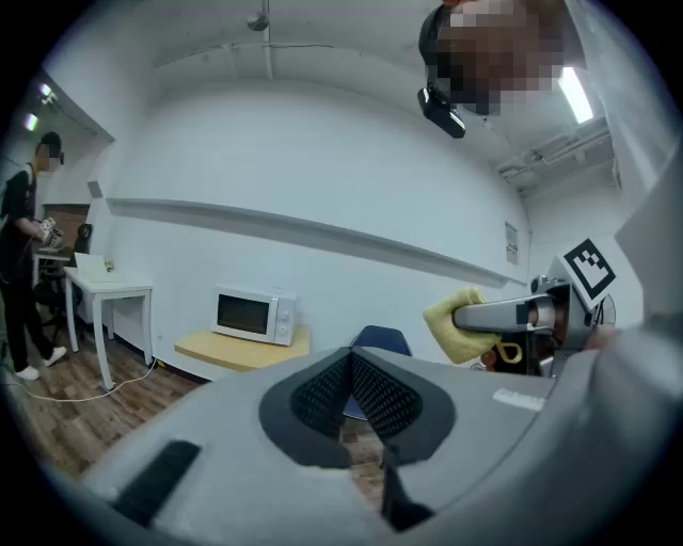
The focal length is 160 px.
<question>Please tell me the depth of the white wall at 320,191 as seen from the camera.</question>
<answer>Depth: 1137 mm.</answer>
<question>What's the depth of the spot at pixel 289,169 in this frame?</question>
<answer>1097 mm.</answer>
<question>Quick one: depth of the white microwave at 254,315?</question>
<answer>The white microwave at 254,315 sits about 758 mm away.</answer>
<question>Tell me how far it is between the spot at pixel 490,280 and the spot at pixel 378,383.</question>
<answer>It comes to 2460 mm.</answer>
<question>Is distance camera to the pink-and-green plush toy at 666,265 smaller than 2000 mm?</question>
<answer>I'd need a view that shows the pink-and-green plush toy, and this one doesn't.</answer>
